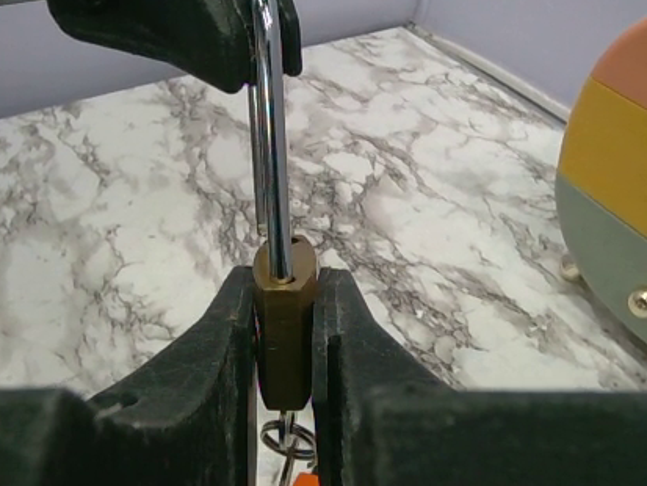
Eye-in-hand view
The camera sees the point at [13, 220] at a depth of 0.557 meters.
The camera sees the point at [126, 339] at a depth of 0.462 meters.
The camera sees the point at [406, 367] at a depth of 0.087 meters.
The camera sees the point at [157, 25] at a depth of 0.143 meters.
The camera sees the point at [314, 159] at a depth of 0.636 meters.
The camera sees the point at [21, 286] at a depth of 0.499 meters.
